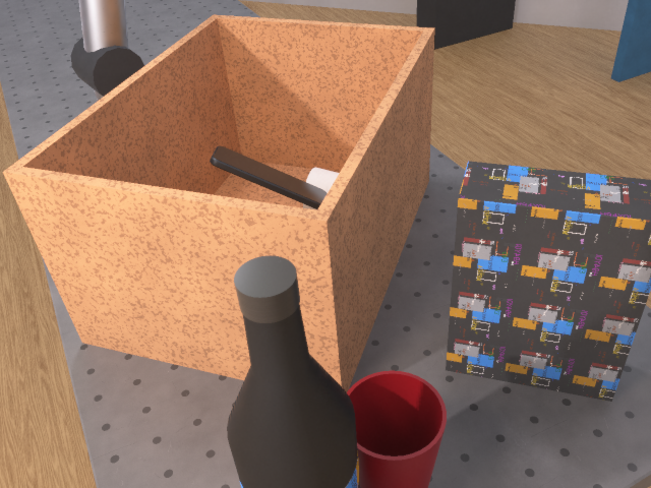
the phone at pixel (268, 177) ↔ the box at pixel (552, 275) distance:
34.0 cm
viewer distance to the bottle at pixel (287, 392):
32.9 cm
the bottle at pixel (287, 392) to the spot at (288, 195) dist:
40.1 cm
